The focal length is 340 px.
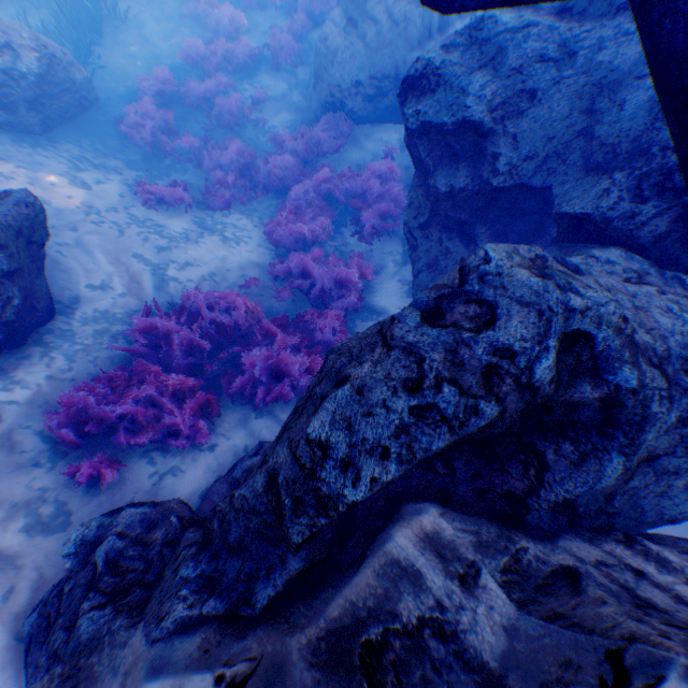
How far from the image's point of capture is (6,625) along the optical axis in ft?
9.52

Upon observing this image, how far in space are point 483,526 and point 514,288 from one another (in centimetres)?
165

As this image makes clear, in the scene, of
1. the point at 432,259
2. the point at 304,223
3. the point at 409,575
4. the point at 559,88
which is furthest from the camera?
the point at 304,223

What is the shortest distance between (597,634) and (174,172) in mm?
11830

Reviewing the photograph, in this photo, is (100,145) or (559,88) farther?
(100,145)

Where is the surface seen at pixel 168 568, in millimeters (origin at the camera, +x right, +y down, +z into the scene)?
(-1277, 1629, 2500)

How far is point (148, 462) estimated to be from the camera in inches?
170

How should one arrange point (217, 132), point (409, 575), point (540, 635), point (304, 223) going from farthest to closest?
point (217, 132) > point (304, 223) > point (409, 575) > point (540, 635)

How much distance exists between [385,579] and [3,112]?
12156 mm

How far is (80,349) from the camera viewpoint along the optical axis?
210 inches

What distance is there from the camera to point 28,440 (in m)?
4.16

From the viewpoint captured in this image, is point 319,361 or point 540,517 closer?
point 540,517

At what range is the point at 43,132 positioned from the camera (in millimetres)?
8648

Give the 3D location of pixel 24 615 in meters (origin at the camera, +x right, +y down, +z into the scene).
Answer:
(-2.76, 2.35, 2.97)

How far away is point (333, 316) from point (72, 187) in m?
6.66

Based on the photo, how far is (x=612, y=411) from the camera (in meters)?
2.25

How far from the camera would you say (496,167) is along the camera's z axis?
4.59m

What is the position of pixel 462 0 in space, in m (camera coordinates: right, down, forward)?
(0.96, -2.79, 2.79)

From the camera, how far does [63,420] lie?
417 centimetres

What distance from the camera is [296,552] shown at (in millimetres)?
2059

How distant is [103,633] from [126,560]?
56 centimetres

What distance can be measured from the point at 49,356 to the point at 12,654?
368 centimetres

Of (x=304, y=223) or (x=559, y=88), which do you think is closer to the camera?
(x=559, y=88)
